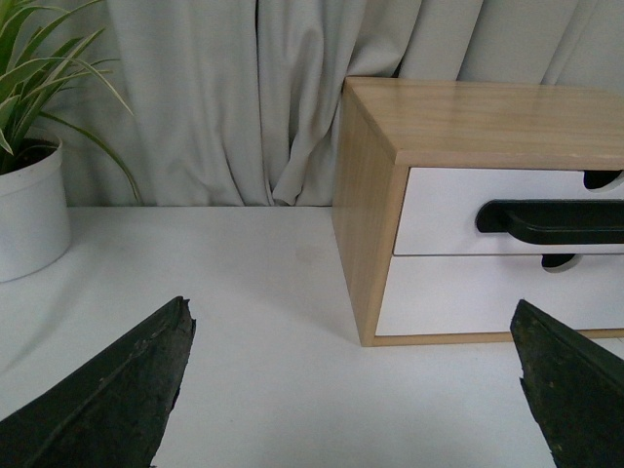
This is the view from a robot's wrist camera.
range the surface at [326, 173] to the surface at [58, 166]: 33.4 cm
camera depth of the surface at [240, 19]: 43.2 cm
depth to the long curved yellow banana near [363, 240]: No long curved yellow banana visible
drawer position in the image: [440, 199]
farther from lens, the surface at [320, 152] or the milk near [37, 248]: Not visible
